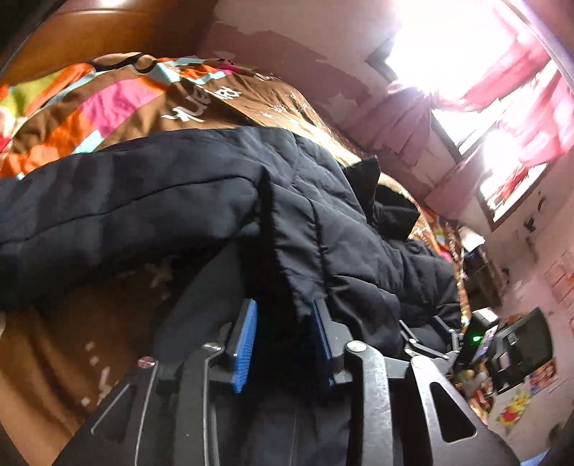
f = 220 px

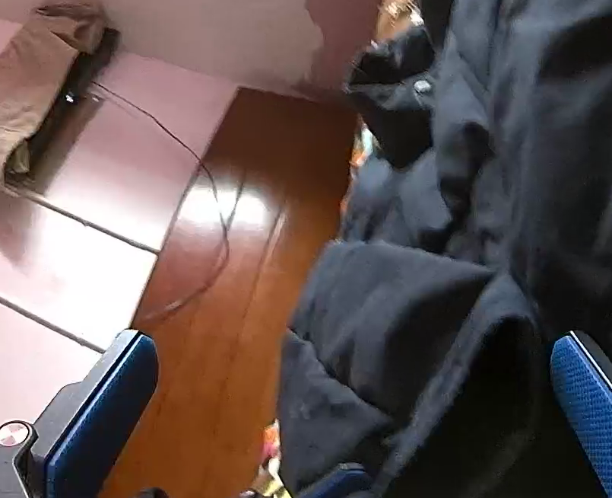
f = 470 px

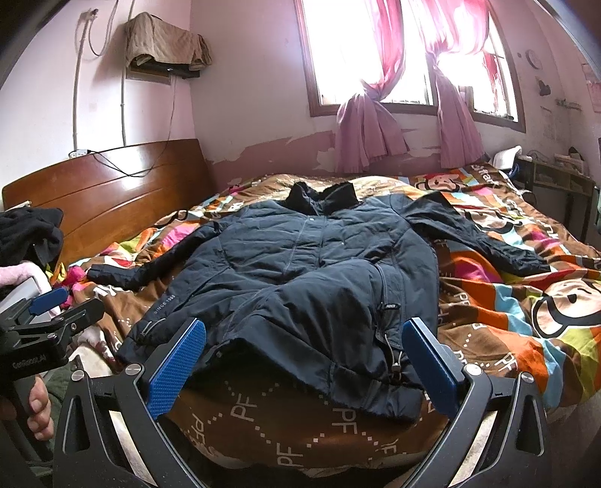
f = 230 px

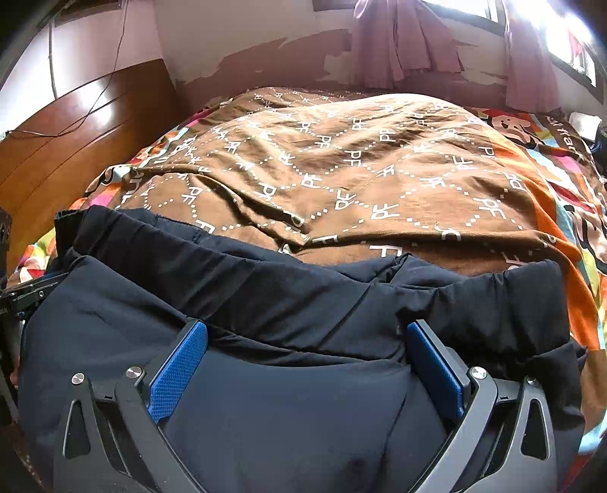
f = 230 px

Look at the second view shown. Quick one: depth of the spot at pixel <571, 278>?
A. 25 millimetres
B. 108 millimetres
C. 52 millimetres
B. 108 millimetres

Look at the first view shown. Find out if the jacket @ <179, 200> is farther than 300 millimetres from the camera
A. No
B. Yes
A. No

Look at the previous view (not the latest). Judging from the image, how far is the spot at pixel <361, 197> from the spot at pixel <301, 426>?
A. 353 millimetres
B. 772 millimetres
B. 772 millimetres

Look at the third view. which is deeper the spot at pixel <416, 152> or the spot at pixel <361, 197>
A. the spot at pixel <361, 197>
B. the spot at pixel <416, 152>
B. the spot at pixel <416, 152>

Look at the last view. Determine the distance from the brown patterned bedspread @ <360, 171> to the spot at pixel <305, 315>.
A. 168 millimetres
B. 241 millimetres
B. 241 millimetres

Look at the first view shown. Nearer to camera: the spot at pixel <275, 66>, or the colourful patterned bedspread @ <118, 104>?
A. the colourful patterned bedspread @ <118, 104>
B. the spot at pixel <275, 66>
A. the colourful patterned bedspread @ <118, 104>

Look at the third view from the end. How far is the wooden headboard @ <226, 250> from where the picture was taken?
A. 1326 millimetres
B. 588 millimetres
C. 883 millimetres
A. 1326 millimetres

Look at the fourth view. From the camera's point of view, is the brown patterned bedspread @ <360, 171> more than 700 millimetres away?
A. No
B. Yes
A. No

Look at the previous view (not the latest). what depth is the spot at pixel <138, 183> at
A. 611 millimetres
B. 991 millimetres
B. 991 millimetres

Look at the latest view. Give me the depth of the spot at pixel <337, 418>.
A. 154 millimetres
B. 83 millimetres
B. 83 millimetres

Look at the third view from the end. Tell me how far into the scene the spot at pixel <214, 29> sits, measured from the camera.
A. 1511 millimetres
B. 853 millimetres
A. 1511 millimetres

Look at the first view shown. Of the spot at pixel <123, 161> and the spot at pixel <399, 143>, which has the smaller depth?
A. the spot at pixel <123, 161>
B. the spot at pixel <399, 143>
A. the spot at pixel <123, 161>

